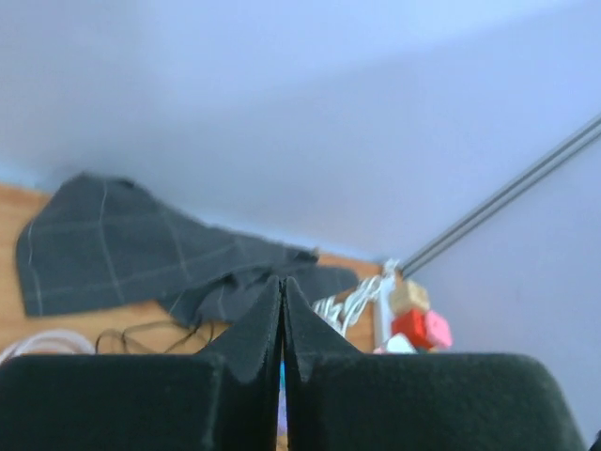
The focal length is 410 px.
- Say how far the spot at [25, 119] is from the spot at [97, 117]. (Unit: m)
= 0.08
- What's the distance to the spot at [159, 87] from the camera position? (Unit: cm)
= 51
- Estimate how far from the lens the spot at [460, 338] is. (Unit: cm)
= 96
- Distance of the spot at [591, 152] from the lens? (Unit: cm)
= 83
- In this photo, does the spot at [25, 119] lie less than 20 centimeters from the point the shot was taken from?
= Nope
